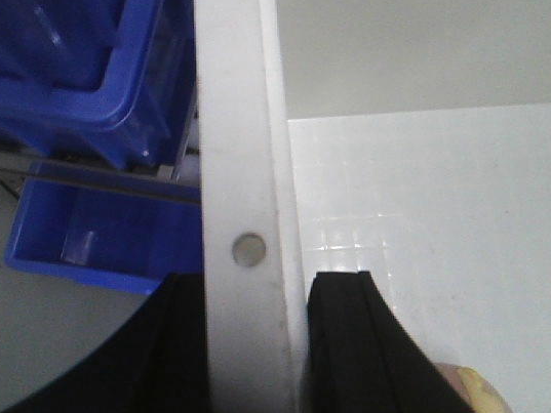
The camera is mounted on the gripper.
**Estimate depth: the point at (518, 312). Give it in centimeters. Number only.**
30.6

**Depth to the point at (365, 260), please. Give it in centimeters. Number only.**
31.0

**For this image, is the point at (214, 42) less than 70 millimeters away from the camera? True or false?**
False.

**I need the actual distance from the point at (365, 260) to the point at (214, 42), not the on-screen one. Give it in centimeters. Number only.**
23.7

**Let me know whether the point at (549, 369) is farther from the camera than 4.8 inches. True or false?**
True.

